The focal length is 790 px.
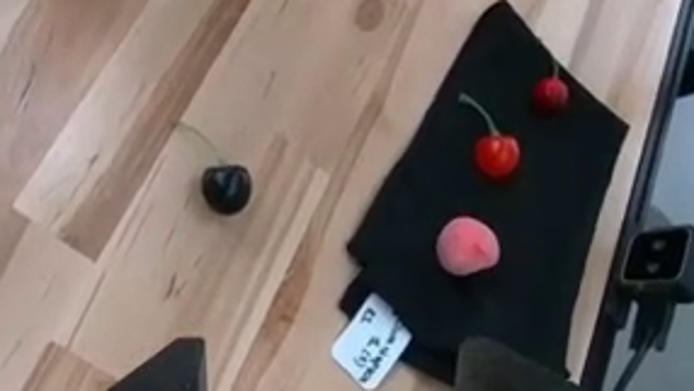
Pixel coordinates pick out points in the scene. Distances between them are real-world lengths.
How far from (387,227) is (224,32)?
13.9 cm

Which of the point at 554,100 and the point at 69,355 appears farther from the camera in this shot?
the point at 554,100

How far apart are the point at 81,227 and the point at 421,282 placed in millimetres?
195

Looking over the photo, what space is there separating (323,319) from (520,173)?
0.175 meters

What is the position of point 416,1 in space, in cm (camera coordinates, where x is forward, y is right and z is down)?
(50.9, 4.2, -12.1)

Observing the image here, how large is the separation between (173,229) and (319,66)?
134mm

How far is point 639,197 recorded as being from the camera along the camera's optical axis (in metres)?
0.608

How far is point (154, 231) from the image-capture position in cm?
37.1

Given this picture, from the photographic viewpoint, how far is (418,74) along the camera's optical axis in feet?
1.634

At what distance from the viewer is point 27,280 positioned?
1.085 ft

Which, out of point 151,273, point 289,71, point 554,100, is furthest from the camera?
point 554,100

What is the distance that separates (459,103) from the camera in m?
0.505

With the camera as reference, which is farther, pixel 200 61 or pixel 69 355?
pixel 200 61

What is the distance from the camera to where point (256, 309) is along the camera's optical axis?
39.7 centimetres

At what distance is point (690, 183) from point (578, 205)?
1996mm

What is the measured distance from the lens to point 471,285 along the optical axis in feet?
1.544

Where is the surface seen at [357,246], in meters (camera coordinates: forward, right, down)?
(0.436, 0.005, 0.029)

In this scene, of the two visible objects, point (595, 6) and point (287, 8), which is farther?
point (595, 6)

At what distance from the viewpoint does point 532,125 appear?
1.749 feet

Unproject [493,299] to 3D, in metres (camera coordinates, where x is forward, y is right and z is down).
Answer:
(0.475, 0.086, 0.063)

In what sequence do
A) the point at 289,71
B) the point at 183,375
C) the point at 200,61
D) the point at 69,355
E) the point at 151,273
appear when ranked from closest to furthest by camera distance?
the point at 183,375 < the point at 69,355 < the point at 151,273 < the point at 200,61 < the point at 289,71

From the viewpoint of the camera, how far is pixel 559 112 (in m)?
0.547

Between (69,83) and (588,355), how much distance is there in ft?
1.235
